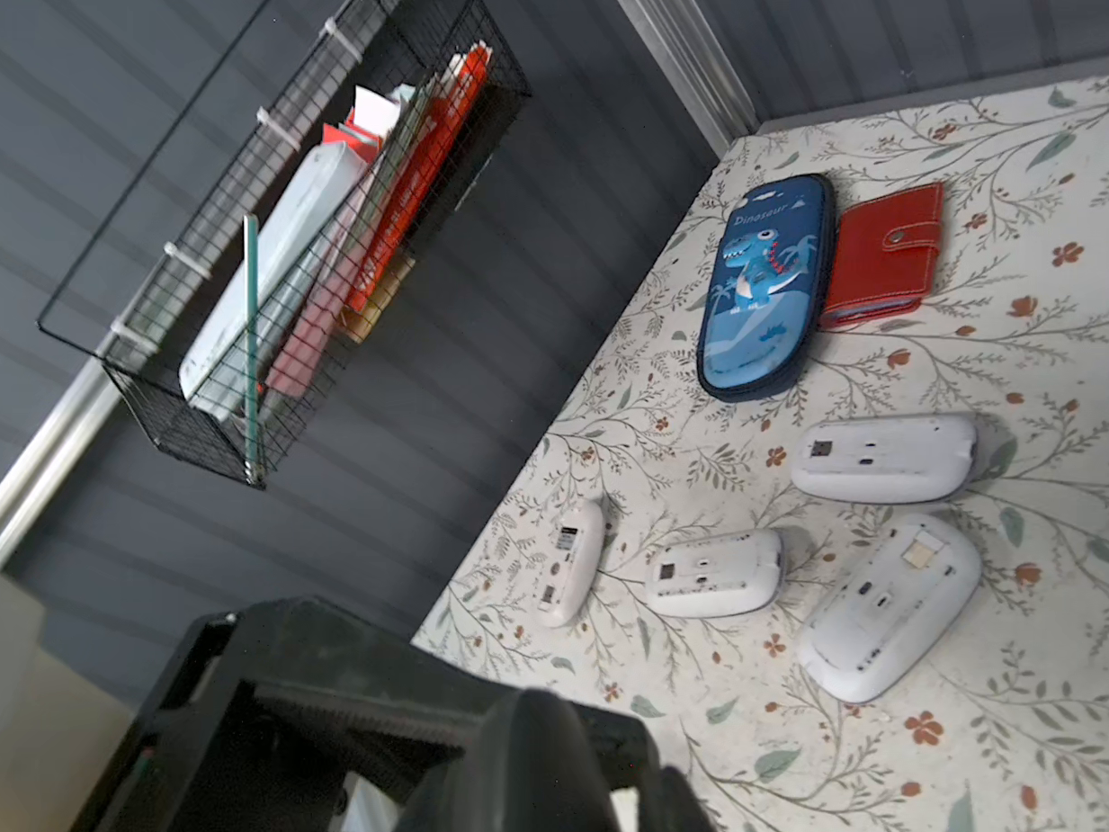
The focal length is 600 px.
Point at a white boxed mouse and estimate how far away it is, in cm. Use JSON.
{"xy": [896, 604], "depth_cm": 33.5}
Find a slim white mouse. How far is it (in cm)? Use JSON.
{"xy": [710, 578], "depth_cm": 42.3}
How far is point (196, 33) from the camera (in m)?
0.49
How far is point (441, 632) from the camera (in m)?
0.66
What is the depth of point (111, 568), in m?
0.56
